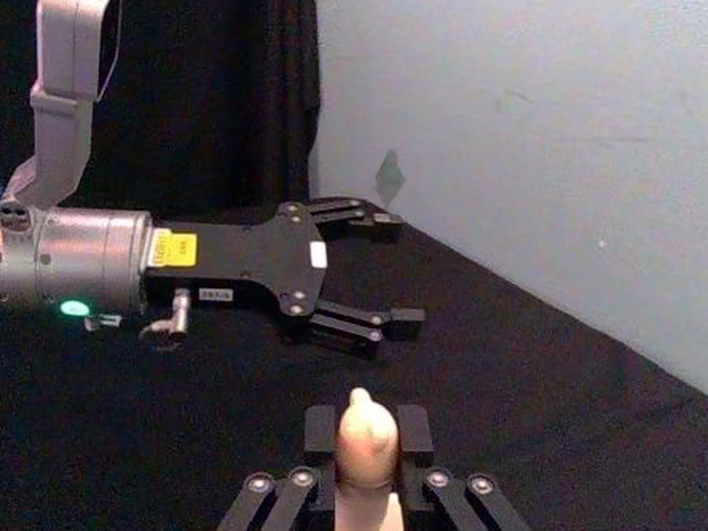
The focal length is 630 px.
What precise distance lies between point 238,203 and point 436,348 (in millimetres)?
587

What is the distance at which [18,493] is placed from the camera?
1.182ft

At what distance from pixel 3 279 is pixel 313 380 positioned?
240 mm

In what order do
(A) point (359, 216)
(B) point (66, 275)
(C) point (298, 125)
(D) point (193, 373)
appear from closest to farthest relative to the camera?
(B) point (66, 275)
(A) point (359, 216)
(D) point (193, 373)
(C) point (298, 125)

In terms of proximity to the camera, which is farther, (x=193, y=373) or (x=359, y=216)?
(x=193, y=373)

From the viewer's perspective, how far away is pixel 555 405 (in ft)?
1.49

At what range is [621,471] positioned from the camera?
396 millimetres

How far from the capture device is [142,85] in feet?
2.91

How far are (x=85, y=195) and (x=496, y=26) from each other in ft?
2.08

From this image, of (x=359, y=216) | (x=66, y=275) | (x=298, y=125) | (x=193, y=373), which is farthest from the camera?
(x=298, y=125)

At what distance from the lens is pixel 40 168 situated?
10.92 inches

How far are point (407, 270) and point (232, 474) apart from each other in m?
0.33

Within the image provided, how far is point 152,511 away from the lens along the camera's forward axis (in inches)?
13.95

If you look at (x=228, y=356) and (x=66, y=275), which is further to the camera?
(x=228, y=356)

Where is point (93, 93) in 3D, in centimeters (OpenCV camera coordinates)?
(-10.5, -6.9, 24.5)

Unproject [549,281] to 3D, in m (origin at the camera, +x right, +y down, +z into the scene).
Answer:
(0.184, 0.014, 0.599)

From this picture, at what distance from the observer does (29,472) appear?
37.5 centimetres

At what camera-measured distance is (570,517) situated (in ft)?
1.20

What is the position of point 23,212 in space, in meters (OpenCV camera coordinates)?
(-0.160, -0.025, 0.296)

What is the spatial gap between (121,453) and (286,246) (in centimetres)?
17.4

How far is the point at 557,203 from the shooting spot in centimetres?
57.2

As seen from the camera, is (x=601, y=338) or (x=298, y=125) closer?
(x=601, y=338)

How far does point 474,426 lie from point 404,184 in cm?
41.0
